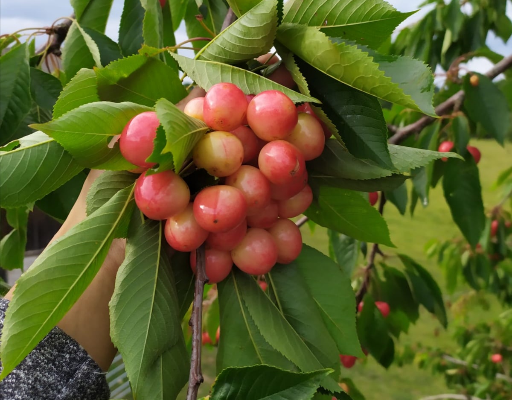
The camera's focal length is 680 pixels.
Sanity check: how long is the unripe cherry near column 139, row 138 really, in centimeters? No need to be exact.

2 centimeters.

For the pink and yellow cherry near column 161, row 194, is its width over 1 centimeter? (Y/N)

Y.

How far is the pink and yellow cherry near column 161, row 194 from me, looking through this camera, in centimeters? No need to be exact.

29 centimeters.

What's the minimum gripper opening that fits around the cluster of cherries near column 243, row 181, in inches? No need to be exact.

3 inches.

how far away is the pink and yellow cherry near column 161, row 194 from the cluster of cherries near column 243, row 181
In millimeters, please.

37 millimeters.

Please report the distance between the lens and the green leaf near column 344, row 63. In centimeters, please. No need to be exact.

29 centimeters.

